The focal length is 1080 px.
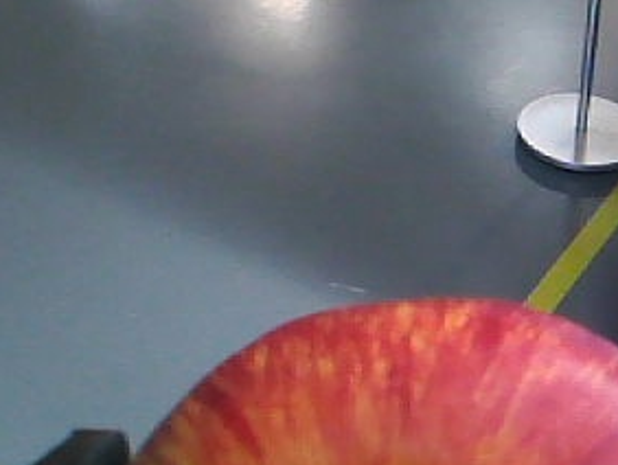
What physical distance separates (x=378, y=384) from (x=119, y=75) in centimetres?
243.7

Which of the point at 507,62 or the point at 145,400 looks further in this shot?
the point at 507,62

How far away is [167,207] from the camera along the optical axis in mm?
2094

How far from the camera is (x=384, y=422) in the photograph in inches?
3.76

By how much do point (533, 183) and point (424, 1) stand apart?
80.7 cm

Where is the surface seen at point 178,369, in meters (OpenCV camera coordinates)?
(-0.205, 0.218, 1.761)

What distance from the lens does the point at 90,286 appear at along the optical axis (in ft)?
6.310

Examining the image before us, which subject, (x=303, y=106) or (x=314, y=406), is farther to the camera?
(x=303, y=106)

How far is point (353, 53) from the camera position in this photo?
8.339 feet

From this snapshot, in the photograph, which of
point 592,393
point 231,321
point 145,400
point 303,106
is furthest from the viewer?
point 303,106

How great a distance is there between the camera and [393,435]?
95mm

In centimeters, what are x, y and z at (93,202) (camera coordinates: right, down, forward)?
(-40.1, -5.5, 211.2)

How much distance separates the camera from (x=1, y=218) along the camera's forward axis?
208.3 centimetres

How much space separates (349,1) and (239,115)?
58.5 cm

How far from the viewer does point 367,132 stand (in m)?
2.280

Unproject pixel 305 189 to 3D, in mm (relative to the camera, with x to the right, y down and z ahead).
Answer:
(-6, -83, 2127)

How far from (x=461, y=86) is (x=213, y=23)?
63.7 centimetres

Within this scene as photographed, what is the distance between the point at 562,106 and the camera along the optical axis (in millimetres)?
2286

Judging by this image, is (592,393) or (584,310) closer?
(592,393)

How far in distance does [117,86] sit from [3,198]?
42.8cm

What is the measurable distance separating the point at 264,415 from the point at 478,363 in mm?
20

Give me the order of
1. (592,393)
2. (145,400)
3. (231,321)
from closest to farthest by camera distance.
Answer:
(592,393)
(145,400)
(231,321)

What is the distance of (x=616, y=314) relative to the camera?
181.4 cm
